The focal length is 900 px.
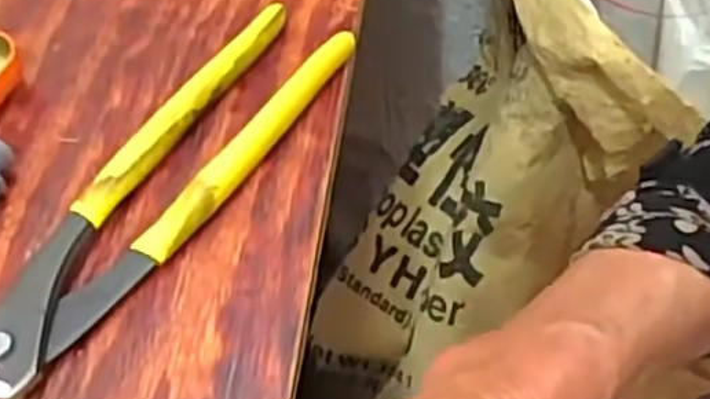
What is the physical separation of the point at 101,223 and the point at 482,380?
0.530ft

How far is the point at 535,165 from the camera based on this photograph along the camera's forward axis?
2.136 feet

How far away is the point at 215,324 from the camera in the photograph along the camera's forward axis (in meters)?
0.328

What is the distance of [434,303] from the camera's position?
2.372 feet

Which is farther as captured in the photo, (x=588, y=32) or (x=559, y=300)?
(x=588, y=32)

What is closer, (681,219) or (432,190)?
(681,219)

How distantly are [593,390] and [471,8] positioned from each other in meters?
0.845

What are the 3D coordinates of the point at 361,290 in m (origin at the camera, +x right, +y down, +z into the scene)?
(0.006, 0.088, 0.876)

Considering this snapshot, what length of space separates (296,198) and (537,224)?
1.199 ft

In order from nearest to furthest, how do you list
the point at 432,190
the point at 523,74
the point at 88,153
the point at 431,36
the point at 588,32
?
the point at 88,153 → the point at 588,32 → the point at 523,74 → the point at 432,190 → the point at 431,36

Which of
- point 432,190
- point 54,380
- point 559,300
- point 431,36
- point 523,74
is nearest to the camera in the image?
point 559,300

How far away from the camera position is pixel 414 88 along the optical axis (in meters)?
1.169

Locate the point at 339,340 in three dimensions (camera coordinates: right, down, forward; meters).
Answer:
(-0.015, 0.139, 0.893)

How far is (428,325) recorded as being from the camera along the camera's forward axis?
2.402 ft

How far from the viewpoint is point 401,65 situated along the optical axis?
1.140 meters

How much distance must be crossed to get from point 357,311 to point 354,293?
18 millimetres

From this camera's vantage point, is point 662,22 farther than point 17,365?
Yes

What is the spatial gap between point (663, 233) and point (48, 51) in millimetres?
284

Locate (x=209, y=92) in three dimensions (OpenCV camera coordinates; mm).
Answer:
(-60, -45, 381)

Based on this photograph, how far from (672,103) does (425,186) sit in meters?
0.371

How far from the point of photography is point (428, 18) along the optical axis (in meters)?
1.081

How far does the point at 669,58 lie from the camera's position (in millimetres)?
682

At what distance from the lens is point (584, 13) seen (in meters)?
0.536
